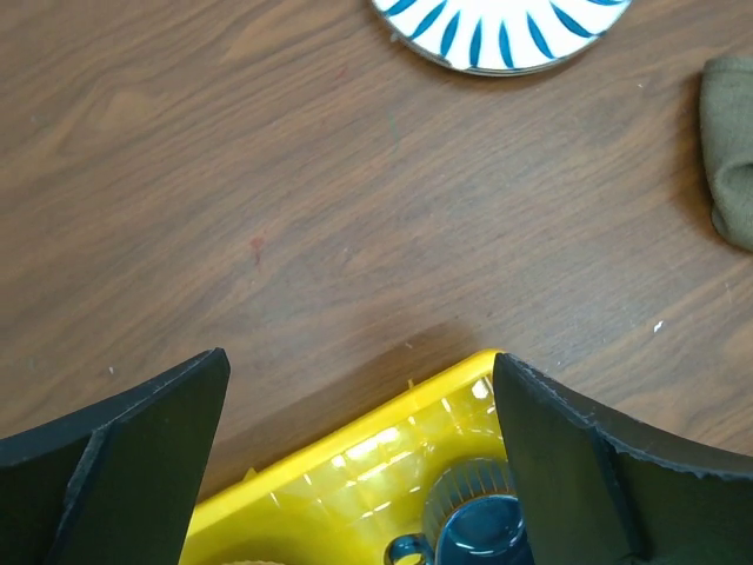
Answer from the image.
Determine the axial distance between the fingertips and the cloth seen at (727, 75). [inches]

9.2 inches

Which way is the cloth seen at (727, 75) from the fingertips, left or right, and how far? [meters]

right 0.246 meters

